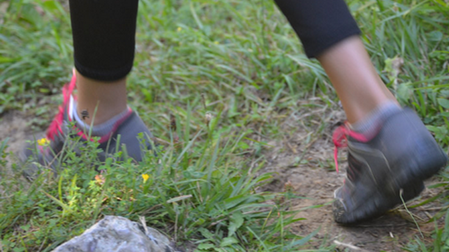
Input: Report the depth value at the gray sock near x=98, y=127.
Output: ~1.33 meters
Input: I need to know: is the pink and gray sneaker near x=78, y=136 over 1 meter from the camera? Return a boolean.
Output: true
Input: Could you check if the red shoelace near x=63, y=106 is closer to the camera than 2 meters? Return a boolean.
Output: true
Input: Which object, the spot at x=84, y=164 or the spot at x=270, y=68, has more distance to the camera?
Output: the spot at x=270, y=68
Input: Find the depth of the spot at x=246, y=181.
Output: ~1.29 meters
